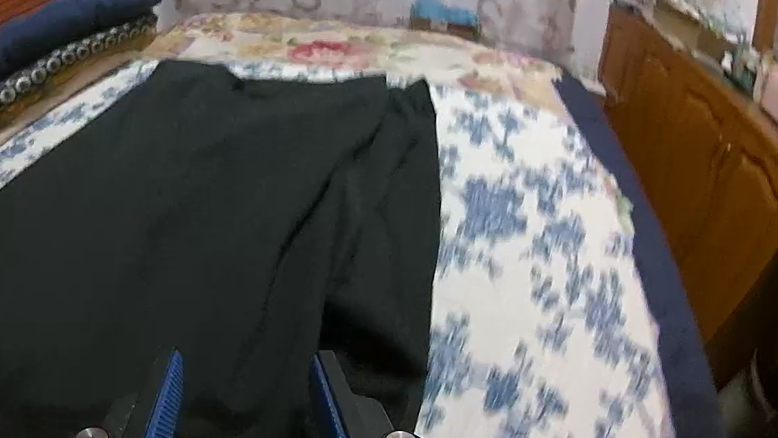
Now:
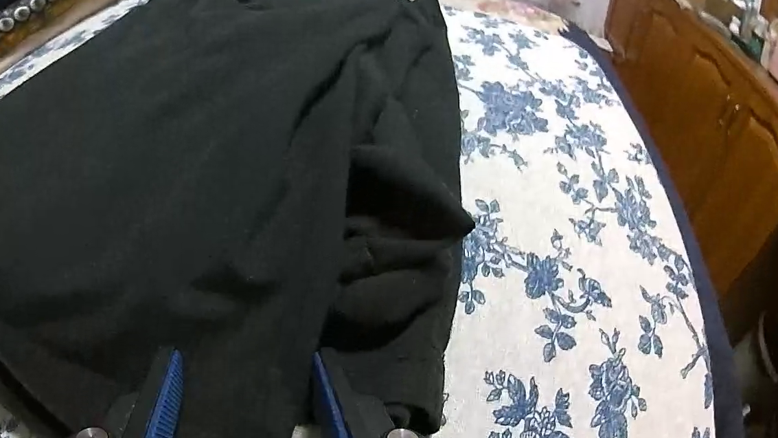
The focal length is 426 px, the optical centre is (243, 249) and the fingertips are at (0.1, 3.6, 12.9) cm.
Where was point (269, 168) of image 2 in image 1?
[254, 299]
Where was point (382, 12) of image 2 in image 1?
[372, 107]
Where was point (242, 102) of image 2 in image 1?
[231, 223]
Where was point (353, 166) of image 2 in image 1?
[327, 308]
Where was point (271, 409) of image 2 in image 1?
out of view
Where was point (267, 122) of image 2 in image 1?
[254, 248]
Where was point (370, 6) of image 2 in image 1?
[361, 100]
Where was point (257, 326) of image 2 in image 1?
out of view
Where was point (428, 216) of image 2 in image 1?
[393, 359]
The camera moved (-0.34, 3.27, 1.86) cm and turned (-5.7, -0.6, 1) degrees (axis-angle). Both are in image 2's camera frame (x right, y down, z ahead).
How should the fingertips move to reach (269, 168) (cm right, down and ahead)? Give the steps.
Match in image 1: (254, 299)
Lens distortion: small
Corrected for the turn = (254, 299) rotated by (5.7, 0.6, -1) degrees = (259, 256)
Disparity in y = 256 − 168 = 88 px
Pixels from centre = 256 − 249 = 7 px
Depth = (focal length × move down − pixels from centre × move ahead) / disparity = (426 × 3.27 − 7 × 1.86) / 88 = (1393.02 − 13.02) / 88 = 1380 / 88 = 15.7 cm
Right of the camera = (x − centre x) × depth / focal length = (269 − 243) × 15.7 / 426 = 1.0 cm
Down from the camera = (y − centre y) × depth / focal length = (168 − 249) × 15.7 / 426 = -3.0 cm
Offset = (right, down, depth) − fingertips = (1.0, -3.0, 15.7) − (0.1, 3.6, 12.9) = (0.9, -6.6, 2.8) cm
Would the fingertips close on that exact spot? no
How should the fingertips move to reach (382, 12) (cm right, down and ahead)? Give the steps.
Match in image 1: (372, 107)
Lens distortion: too large to triangulate
Depth by eye ≈ 23.3 cm
Right of the camera ≈ 9.0 cm
Down from the camera ≈ -15.3 cm
Offset = (right, down, depth) − fingertips = (9.0, -15.3, 23.3) − (0.1, 3.6, 12.9) = (8.9, -18.9, 10.4) cm
Would the fingertips close on that exact spot? no
